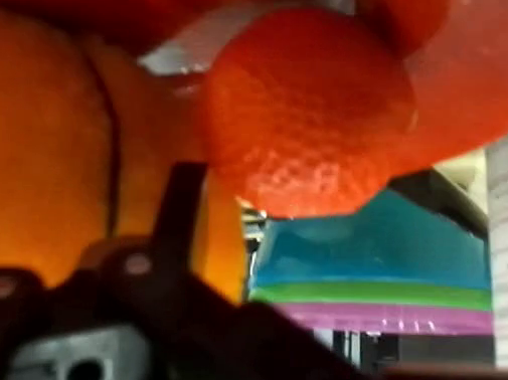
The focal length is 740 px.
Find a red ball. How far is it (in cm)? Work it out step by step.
Position in the image: (309, 114)
Opposite edges: (204, 121), (414, 103)
Size in pixels = √((414 - 204)² + (121 - 103)²) = 211 px
Physical size ≈ 4.1 cm
Depth = focal length × physical size / size in pixels = 740 × 4.1 / 211 = 14.4 cm
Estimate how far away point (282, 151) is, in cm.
13.4
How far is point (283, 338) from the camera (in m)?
0.089
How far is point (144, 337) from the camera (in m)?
0.104
